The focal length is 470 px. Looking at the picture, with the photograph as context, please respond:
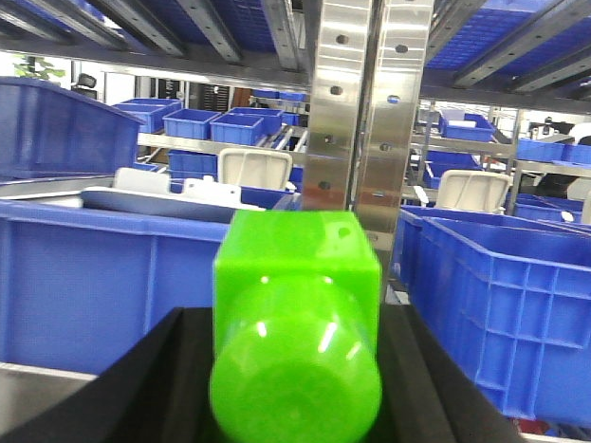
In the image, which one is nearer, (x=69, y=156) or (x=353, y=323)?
(x=353, y=323)

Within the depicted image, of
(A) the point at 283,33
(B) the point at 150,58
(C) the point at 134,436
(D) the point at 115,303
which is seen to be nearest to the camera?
(C) the point at 134,436

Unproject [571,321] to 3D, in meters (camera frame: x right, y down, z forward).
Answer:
(0.271, 0.098, 0.474)

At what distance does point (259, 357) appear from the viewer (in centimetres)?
7.7

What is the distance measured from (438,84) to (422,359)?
1046mm

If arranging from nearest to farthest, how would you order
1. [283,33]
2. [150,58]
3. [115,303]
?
1. [115,303]
2. [283,33]
3. [150,58]

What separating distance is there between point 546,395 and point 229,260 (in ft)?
1.662

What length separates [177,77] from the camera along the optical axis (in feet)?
3.479

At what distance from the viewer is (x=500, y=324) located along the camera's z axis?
0.480 metres

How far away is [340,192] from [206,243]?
0.168 m

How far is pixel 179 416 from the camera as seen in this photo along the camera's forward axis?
8.4 cm

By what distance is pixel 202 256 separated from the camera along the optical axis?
437 millimetres

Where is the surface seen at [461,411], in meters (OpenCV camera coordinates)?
(0.027, 0.031, 0.078)

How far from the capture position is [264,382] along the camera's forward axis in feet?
0.254

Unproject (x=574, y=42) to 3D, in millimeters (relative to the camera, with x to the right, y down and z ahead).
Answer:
(478, -308, 806)

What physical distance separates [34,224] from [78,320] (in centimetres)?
10.2

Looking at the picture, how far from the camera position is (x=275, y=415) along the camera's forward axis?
7.9cm

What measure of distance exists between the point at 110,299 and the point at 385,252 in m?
0.307

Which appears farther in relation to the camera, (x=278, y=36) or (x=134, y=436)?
(x=278, y=36)

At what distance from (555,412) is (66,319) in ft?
1.627

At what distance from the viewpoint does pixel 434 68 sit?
102.7cm

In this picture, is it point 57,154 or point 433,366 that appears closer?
point 433,366

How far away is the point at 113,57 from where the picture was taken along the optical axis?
41.03 inches
